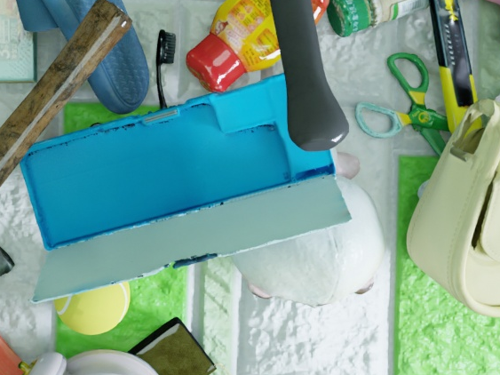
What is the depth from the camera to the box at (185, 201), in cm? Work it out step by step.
Opposite edges: (39, 231), (328, 151)
Real size across the line of sight ~ 22.9 cm
Size in pixels = sqrt((328 - 39)**2 + (231 - 151)**2) = 300 px
Focal length ~ 810 px
Distance = focal length * real size / size in pixels = 810 * 22.9 / 300 = 61.8 cm
